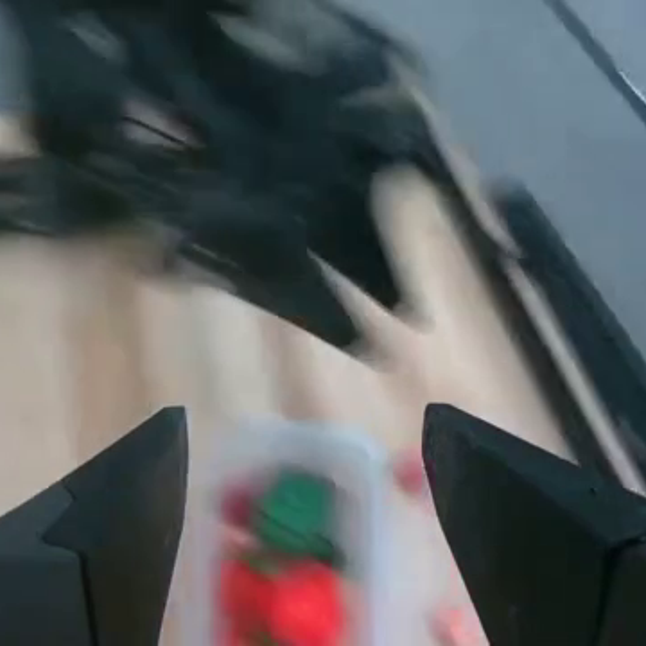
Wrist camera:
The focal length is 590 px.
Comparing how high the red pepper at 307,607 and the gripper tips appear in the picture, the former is lower.
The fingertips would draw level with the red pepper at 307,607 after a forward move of 7 in.
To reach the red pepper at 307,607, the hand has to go right.
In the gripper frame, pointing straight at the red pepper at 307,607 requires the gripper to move down.
